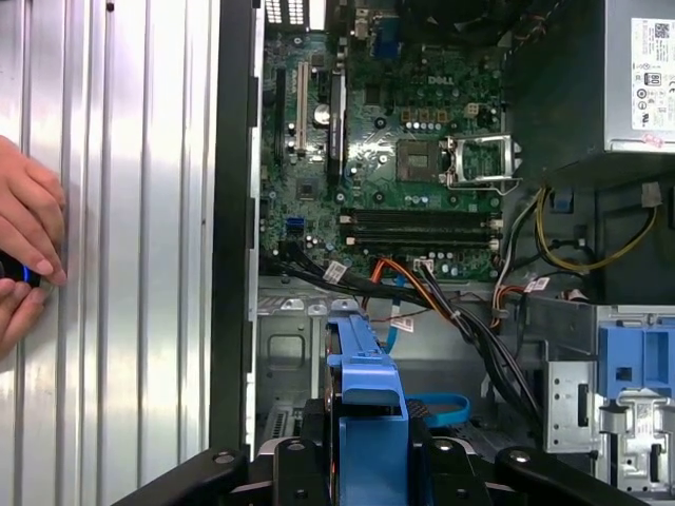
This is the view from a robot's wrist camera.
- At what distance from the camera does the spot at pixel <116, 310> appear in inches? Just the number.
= 16.5
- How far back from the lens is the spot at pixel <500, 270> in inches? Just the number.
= 16.5
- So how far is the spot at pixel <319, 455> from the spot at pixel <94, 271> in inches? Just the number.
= 15.5
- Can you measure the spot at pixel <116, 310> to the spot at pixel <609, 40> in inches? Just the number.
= 18.8
